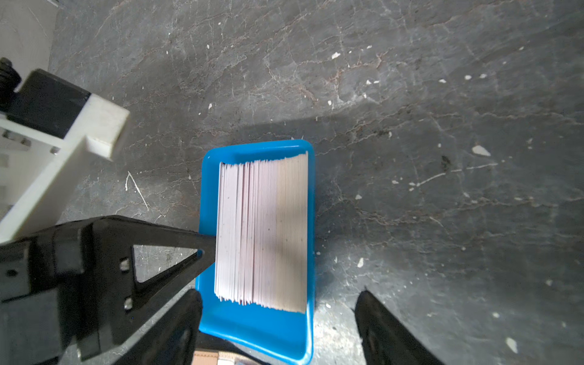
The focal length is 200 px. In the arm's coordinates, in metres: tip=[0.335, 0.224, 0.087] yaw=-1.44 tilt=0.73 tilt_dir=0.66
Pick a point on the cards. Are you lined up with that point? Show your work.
Cards: pixel (262, 233)
Where the gripper would land if it went straight down: (300, 283)
Error right in the image ≈ -0.024 m
Error up in the image ≈ 0.025 m
Image right, in the arm's axes = (cos(yaw), sin(yaw)) = (cos(-1.44), sin(-1.44)) = (0.130, -0.991)
Image up, in the arm's axes = (-sin(yaw), cos(yaw)) = (0.991, 0.130)
Move = error right × image right + error up × image up = -0.024 × (0.130, -0.991) + 0.025 × (0.991, 0.130) = (0.022, 0.027) m
Goal = tip + move = (0.335, 0.224) + (0.022, 0.027) = (0.357, 0.251) m
Length of the move = √(0.022² + 0.027²) = 0.035 m
Lined up (within 0.02 m)? 0.035 ≥ 0.02, so no
